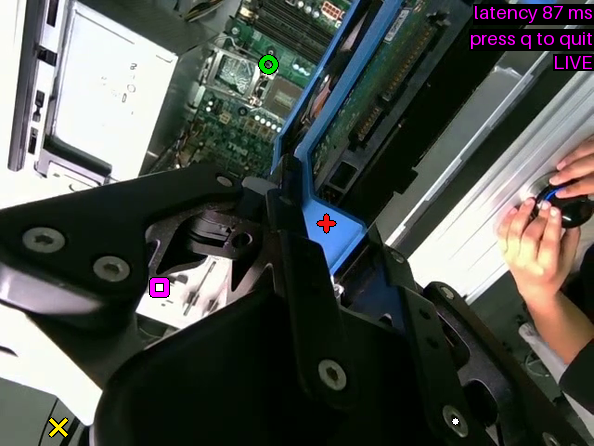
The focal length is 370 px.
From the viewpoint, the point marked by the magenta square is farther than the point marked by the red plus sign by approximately 0.467 m.
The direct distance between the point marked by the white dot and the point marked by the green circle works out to 0.401 m.
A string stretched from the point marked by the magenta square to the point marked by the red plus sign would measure 0.533 m.
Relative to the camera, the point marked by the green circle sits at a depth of 0.405 m.
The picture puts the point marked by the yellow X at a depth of 1.087 m.
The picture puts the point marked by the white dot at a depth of 0.071 m.
